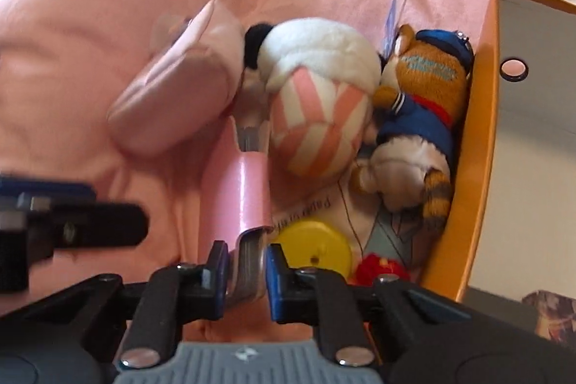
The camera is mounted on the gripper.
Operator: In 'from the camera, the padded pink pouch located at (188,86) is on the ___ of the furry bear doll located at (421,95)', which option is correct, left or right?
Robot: left
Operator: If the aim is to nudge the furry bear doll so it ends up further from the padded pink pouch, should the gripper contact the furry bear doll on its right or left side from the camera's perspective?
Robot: left
